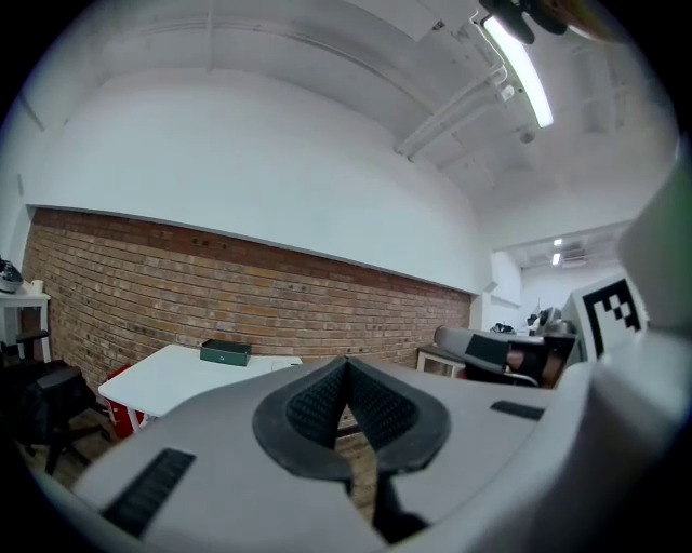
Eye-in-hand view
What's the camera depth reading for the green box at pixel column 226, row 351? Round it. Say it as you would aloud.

Sixty-eight centimetres

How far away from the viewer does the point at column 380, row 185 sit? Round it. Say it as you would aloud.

One hundred thirty-four centimetres

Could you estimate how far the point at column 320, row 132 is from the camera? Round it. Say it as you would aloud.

One hundred eleven centimetres

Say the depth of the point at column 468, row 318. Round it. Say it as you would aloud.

Two hundred twenty centimetres

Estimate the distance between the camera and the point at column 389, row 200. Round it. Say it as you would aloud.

One hundred thirty-seven centimetres

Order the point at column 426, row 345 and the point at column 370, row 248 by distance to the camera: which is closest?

The point at column 370, row 248

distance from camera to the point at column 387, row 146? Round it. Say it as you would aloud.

One hundred forty-nine centimetres

